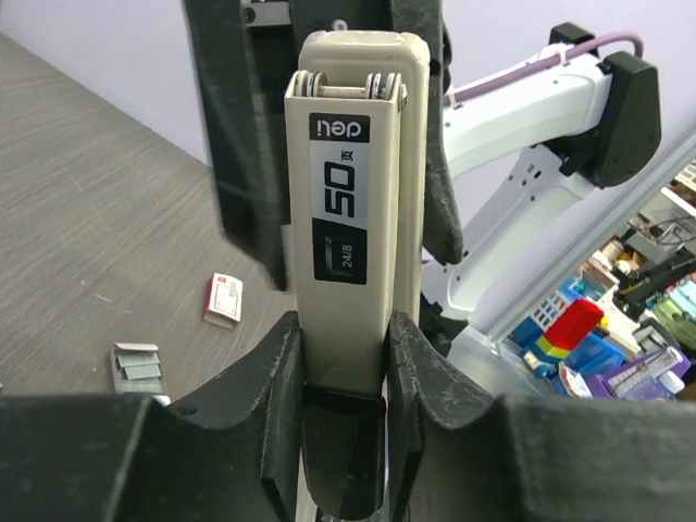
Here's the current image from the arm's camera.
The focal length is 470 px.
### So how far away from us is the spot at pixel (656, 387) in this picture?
79.7 centimeters

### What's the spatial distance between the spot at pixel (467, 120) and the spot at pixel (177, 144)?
58.1 centimeters

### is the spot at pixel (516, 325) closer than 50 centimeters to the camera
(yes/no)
no

